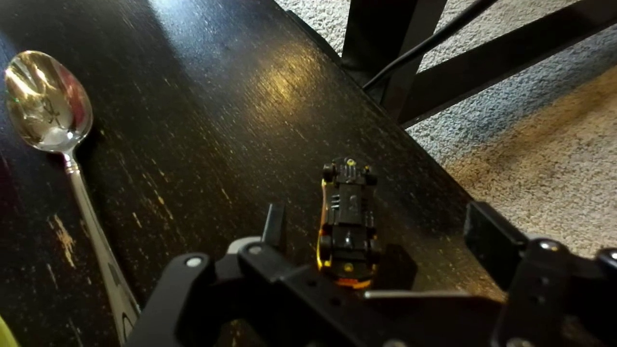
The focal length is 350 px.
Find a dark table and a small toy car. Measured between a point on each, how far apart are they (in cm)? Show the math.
Dark table: pixel (231, 145), depth: about 22.2 cm
Small toy car: pixel (348, 217), depth: about 18.1 cm
Difference across the image: about 8.0 cm
Depth difference = 22.2 - 18.1 = 4.1 cm
Total distance = sqrt(difference across the image^2 + depth difference^2) = sqrt(8.0^2 + 4.1^2) = 9.0 cm
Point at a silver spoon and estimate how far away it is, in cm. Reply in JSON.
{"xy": [47, 103], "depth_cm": 20.2}
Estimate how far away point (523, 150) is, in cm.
73.6
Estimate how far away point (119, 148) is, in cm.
21.7
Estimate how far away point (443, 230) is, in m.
0.203
